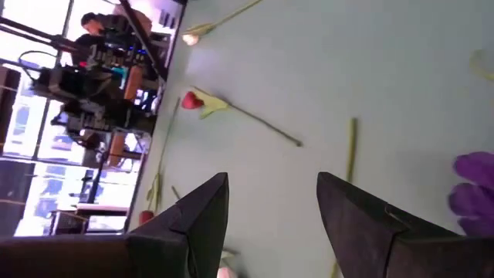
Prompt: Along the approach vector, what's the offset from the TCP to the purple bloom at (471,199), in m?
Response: Approximately 0.009 metres.

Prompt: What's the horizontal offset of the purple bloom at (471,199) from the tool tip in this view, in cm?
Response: Right by 9.9 centimetres.

